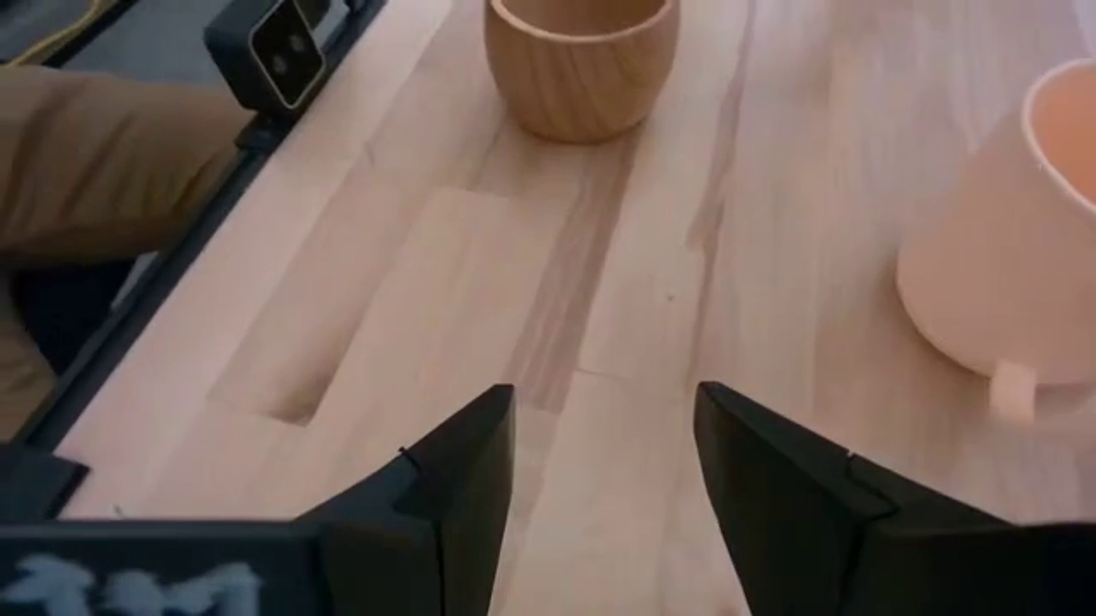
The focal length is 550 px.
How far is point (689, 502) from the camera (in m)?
0.20
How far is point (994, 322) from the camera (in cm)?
18.9
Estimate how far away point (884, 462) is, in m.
0.20
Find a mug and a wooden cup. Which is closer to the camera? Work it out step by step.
Mug: at (999, 264), depth ≈ 17.3 cm
Wooden cup: at (579, 52), depth ≈ 23.4 cm
Compare the depths: 17.3 < 23.4
Closer: mug
